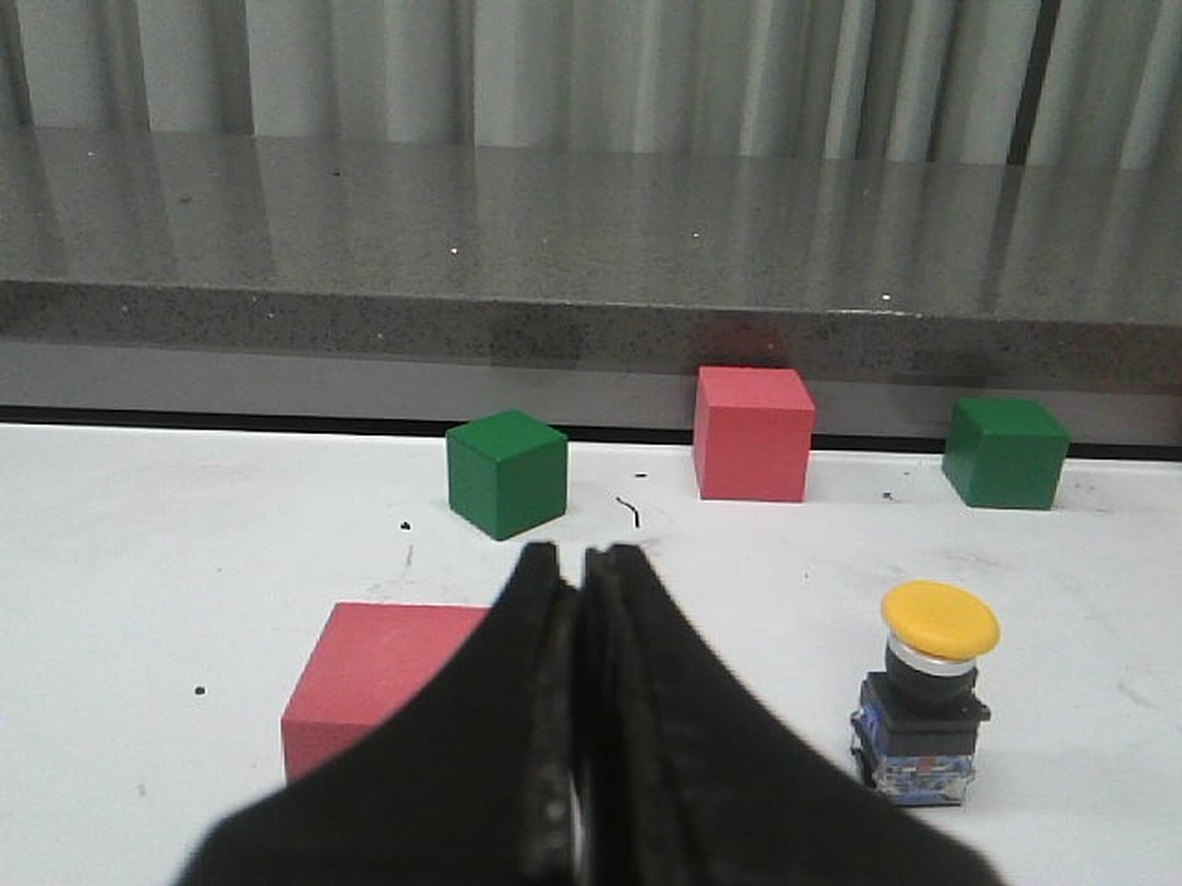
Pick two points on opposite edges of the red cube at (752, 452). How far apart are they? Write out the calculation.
Physical size ≈ 8.1 cm
Endpoints: (751, 501), (756, 368)
Apparent size = √((756 − 751)² + (501 − 368)²) = 133 px
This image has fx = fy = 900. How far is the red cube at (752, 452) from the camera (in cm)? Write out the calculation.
Distance from the camera = focal length × physical size ÷ apparent size = 900 × 8.1 ÷ 133 = 54.8 cm
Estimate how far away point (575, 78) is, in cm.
114.5
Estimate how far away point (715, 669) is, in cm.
8.8
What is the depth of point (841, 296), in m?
0.59
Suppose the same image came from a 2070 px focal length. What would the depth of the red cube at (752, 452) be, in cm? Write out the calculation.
Distance from the camera = focal length × physical size ÷ apparent size = 2070 × 8.1 ÷ 133 = 126.1 cm
